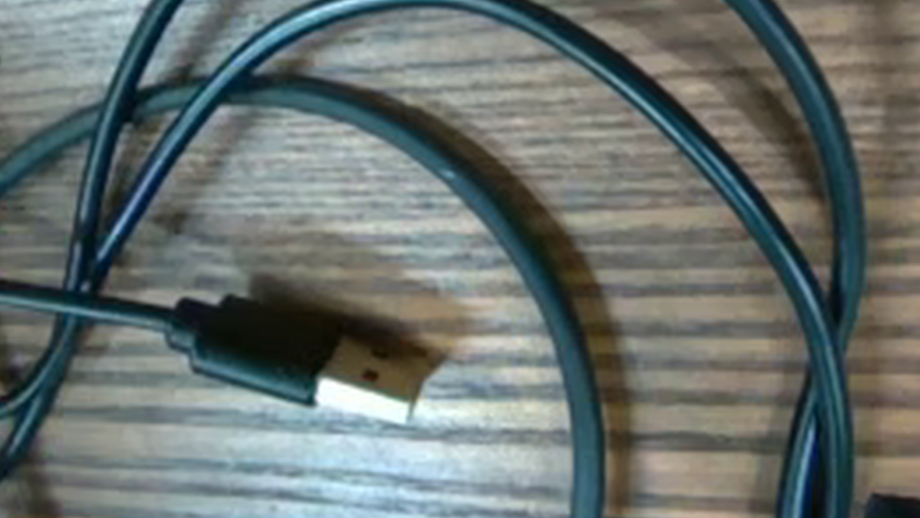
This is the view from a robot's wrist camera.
The true width of the plug at column 278, row 351 is 1.2 centimeters.
Judging from the image, the plug at column 278, row 351 is about 3.4 centimeters long.
The z-distance from the camera to the plug at column 278, row 351 is 15.0 centimeters.
